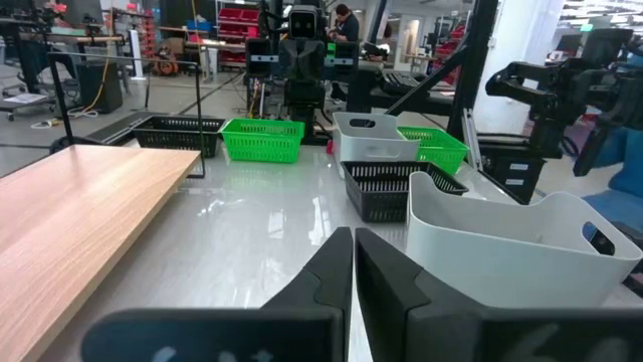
nearest to cam (the surface at (394, 336)|the surface at (56, 248))	the surface at (394, 336)
far object the surface at (127, 218) vs the surface at (348, 157)	the surface at (348, 157)
distance from camera to the surface at (64, 326)	9.2 inches
greater camera distance (the surface at (303, 236), the surface at (468, 252))	the surface at (303, 236)
the surface at (127, 218) / the surface at (394, 336) distance	13.6 inches
point-to-point distance the surface at (56, 248)–the surface at (348, 157)	15.4 inches
